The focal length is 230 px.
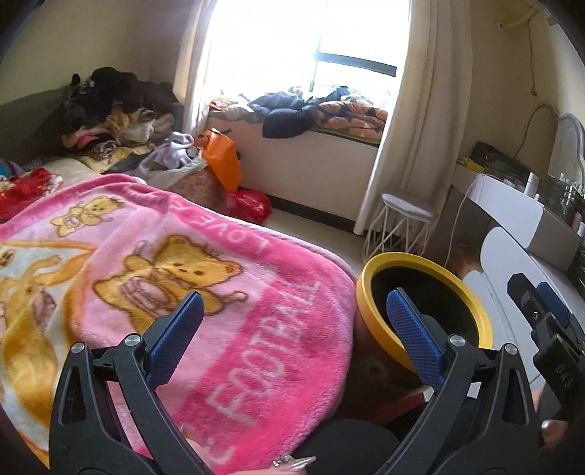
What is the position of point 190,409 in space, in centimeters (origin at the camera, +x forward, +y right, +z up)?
(14.0, -9.2, -15.9)

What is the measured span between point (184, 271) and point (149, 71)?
253.1cm

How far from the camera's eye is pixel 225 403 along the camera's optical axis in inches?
6.10

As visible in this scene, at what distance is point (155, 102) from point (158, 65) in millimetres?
778

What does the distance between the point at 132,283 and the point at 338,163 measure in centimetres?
139.2

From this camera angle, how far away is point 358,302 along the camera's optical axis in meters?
0.285

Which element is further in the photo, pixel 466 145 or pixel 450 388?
pixel 466 145

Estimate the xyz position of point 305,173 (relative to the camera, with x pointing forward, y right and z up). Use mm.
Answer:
(1538, 92, 419)

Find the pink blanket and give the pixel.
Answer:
[205, 292]

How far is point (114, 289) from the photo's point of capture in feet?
0.761

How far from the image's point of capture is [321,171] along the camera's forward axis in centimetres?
149.3

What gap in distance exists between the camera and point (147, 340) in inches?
2.55

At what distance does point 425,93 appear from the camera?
0.942m

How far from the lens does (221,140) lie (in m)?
1.360

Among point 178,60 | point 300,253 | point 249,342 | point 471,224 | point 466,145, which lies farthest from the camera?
point 178,60

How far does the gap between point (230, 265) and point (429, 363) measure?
0.326 meters

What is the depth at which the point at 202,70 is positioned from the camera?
131.8 cm

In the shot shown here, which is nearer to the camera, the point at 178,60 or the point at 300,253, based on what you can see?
the point at 300,253
